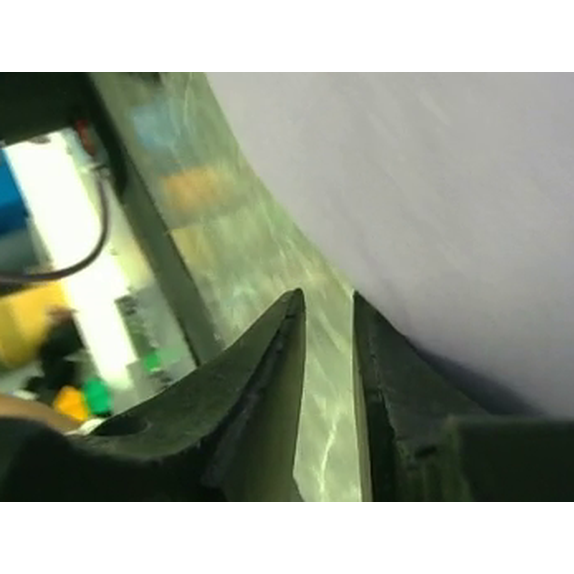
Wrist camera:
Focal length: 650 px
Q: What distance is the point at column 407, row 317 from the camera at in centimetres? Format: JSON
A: {"estimate_cm": 13}
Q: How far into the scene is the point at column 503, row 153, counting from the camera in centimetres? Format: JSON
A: {"estimate_cm": 8}
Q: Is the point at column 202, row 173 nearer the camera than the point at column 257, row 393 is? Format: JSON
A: {"estimate": false}
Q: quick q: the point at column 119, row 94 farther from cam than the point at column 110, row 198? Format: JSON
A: {"estimate": false}
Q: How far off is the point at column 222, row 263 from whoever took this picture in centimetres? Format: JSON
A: {"estimate_cm": 29}
